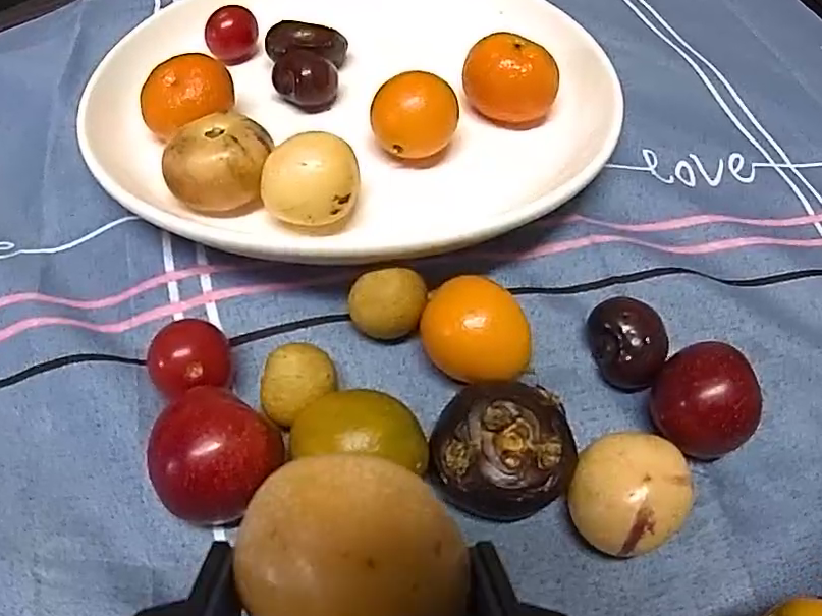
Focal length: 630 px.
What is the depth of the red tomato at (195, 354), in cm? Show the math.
Real size ≈ 2.8 cm
Opposite edges: (147, 365), (229, 347)
Size in the image = √((229 − 147)² + (365 − 347)²) = 84 px
Distance from the camera = focal length × real size / size in the image = 630 × 2.8 / 84 = 21.0 cm
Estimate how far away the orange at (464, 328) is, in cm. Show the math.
Real size ≈ 3.6 cm
Opposite edges: (420, 328), (529, 328)
Size in the image = 529 − 420 = 109 px
Distance from the camera = focal length × real size / size in the image = 630 × 3.6 / 109 = 20.8 cm
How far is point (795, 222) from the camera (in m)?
0.24
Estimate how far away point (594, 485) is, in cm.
17.5
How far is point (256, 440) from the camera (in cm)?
17.7
